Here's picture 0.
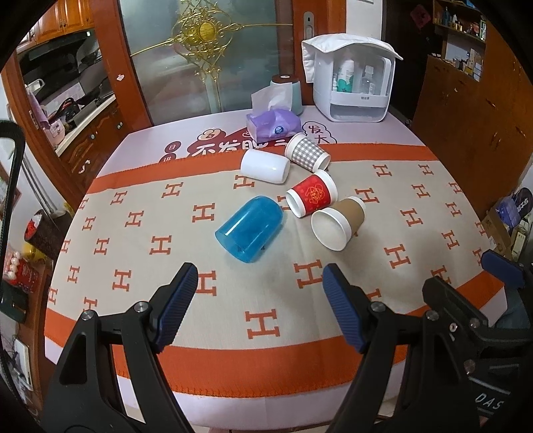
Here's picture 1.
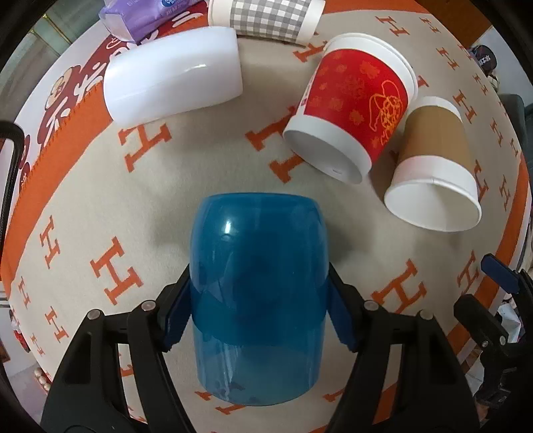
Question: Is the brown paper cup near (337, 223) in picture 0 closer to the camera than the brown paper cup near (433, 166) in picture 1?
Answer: no

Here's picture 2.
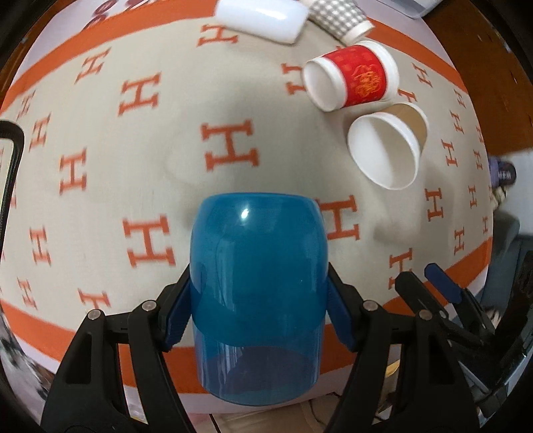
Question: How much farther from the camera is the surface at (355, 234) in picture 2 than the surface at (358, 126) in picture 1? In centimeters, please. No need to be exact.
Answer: 11 cm

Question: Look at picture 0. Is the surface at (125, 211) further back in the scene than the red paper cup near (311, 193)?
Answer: yes

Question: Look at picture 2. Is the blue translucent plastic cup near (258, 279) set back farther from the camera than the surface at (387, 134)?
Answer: no

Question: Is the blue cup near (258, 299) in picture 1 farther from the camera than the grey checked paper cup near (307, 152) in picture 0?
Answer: no

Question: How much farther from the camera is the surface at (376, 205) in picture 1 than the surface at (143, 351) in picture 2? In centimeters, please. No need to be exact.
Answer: 9 cm

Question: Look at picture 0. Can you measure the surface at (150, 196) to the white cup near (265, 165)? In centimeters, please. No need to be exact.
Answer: roughly 31 cm

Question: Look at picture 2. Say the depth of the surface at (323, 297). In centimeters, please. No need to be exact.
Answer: roughly 9 cm

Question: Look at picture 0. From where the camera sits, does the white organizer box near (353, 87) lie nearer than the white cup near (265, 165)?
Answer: no

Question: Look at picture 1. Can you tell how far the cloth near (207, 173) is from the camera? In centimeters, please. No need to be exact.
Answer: roughly 15 cm

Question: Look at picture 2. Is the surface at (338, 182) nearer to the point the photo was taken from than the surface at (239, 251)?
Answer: no

